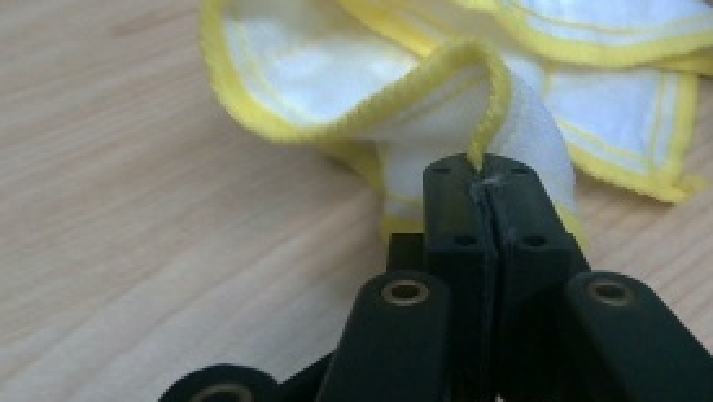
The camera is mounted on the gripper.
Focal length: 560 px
**Question:** Estimate the camera's range to the spot at <558, 175>. Say it as you would aloud.
**Answer:** Twelve centimetres

**Question:** What's the distance from my viewpoint to the spot at <250, 138>? Say it as you would aloud.
**Answer:** Seventeen centimetres

**Question:** What is the depth value of the spot at <558, 302>? Say it as you would aloud.
**Answer:** Seven centimetres

**Question:** What depth would a depth sensor at the camera report for the spot at <512, 208>? Say it as you would aloud.
**Answer:** Nine centimetres

**Question:** What distance is the spot at <563, 120> from the camera at? Say it as you would aloud.
**Answer:** Fifteen centimetres

